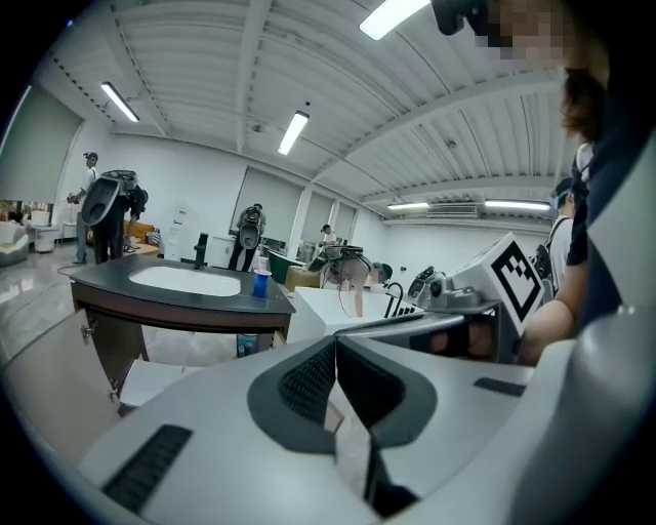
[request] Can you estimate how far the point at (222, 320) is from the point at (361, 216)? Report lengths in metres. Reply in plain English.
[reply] Looks like 4.90 meters.
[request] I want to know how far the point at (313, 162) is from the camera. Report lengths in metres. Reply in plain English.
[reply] It's about 3.24 meters away.
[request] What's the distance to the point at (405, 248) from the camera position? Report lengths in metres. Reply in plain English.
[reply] 4.59 meters from the camera.
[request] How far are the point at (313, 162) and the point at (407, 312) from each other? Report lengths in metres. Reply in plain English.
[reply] The distance is about 3.56 meters.
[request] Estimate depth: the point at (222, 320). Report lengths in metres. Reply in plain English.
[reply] 0.40 meters.
